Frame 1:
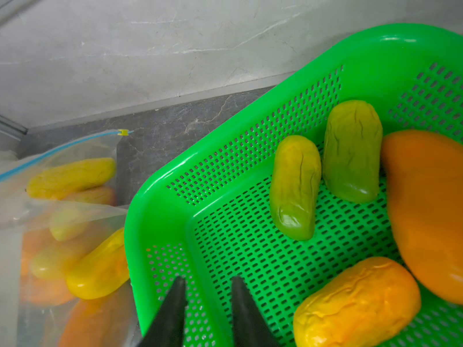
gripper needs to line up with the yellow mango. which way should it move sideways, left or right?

left

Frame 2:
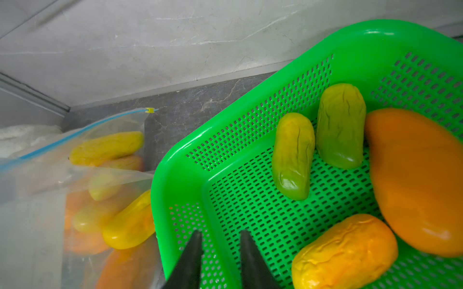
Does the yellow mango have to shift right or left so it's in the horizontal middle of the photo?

right

